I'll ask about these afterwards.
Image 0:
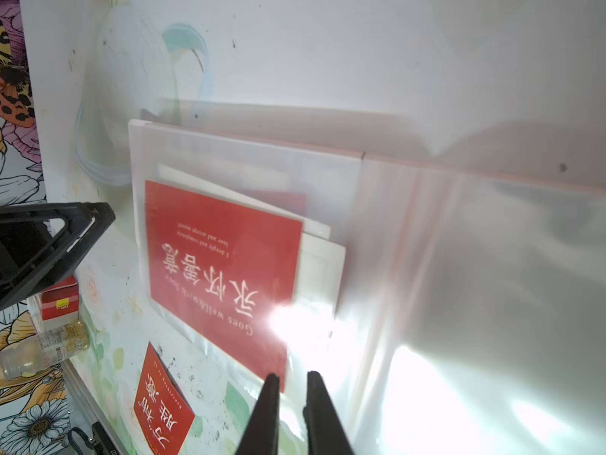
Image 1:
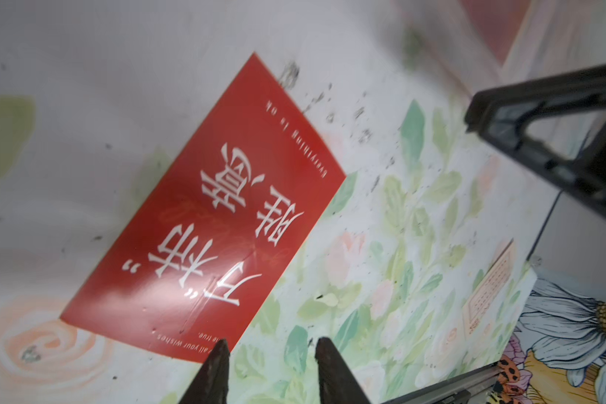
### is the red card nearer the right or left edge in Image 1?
left

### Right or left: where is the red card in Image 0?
left

